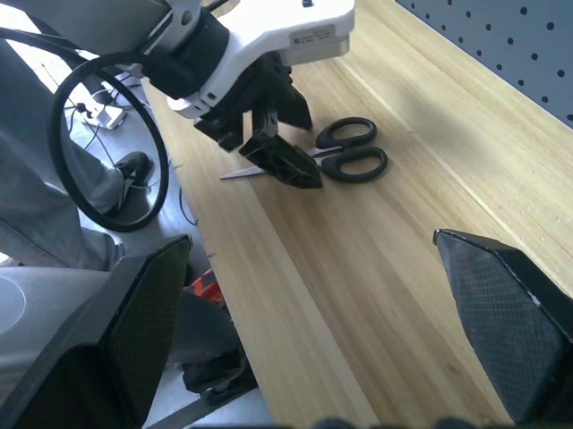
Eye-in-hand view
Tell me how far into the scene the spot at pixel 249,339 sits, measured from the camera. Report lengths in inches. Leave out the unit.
9.0
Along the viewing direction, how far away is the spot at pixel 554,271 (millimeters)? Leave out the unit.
216
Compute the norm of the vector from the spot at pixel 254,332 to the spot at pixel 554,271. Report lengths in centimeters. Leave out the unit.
19.2
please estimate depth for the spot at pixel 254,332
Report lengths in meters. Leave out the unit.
0.231
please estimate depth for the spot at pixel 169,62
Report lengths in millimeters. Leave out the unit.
184
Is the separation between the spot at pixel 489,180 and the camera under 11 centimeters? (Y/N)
N
